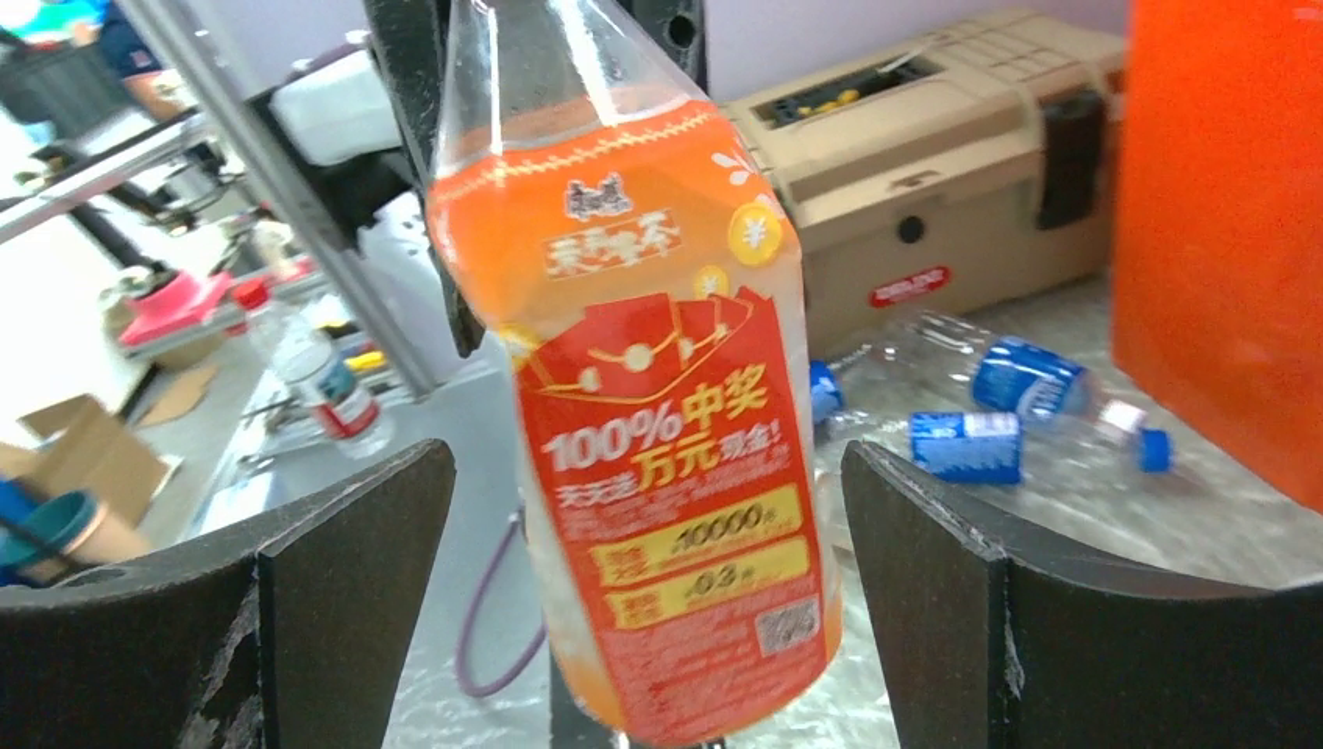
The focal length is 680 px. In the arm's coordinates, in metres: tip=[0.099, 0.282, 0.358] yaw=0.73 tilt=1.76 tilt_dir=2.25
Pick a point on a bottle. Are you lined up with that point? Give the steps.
Bottle: pixel (613, 233)
Spot straight below the gripper: (647, 456)
Offset right in the image ≈ 0.013 m, after correcting for the viewing angle (in raw pixels, the point is left of the landing spot)
Offset up in the image ≈ -0.006 m, after correcting for the viewing angle (in raw pixels, the point is above the landing spot)
Image right, in the arm's axes = (cos(yaw), sin(yaw)) = (cos(0.73), sin(0.73)) = (0.745, 0.667)
Image up, in the arm's axes = (-sin(yaw), cos(yaw)) = (-0.667, 0.745)
Move = offset right × image right + offset up × image up = 0.013 × (0.745, 0.667) + (-0.006) × (-0.667, 0.745) = (0.014, 0.004) m
Goal = tip + move = (0.099, 0.282) + (0.014, 0.004) = (0.113, 0.286) m
Distance to move = √(0.014² + 0.004²) = 0.015 m
Lined up (within 0.02 m)? 0.015 < 0.02, so yes
